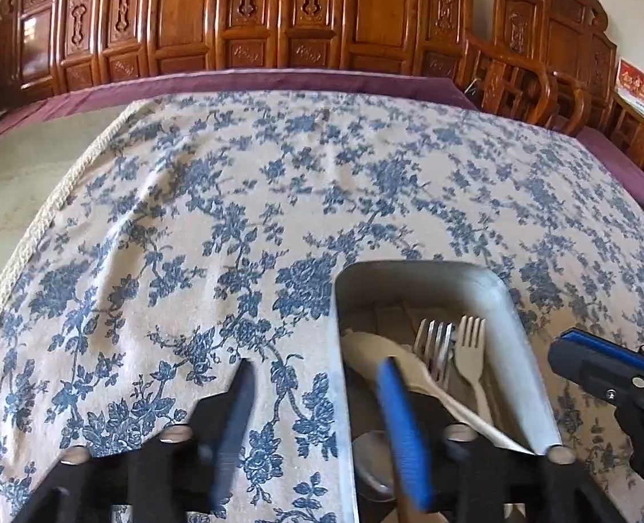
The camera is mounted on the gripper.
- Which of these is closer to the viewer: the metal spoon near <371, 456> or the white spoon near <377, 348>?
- Should be the metal spoon.
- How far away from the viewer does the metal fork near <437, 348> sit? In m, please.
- 0.221 m.
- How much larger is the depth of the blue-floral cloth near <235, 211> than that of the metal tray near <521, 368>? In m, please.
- 0.149 m.
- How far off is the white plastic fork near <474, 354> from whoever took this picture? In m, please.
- Roughly 0.238 m from the viewpoint.
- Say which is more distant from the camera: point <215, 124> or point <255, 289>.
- Point <215, 124>, it's more distant.
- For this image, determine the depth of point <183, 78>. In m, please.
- Looks like 1.014 m.
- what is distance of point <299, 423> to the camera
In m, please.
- Depth: 0.203 m.
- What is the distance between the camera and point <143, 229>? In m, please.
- Close to 0.314 m.
